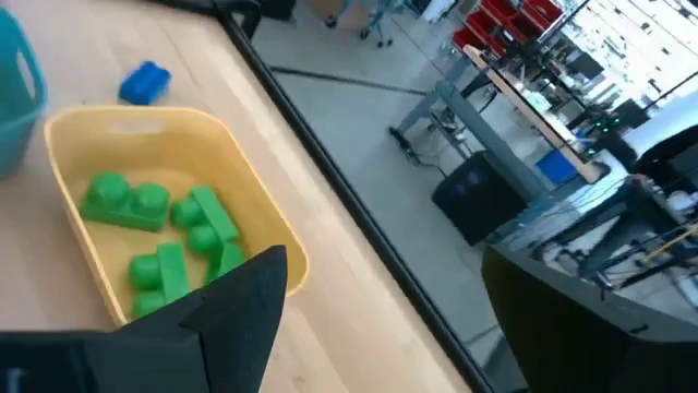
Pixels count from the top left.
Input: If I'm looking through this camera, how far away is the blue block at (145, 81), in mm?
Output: 400 millimetres
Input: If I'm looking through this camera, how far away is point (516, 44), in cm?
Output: 274 centimetres
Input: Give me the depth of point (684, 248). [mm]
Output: 2231 millimetres
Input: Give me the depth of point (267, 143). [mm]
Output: 493 millimetres
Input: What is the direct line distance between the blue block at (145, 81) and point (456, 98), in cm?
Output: 252 centimetres
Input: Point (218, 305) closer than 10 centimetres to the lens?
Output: yes
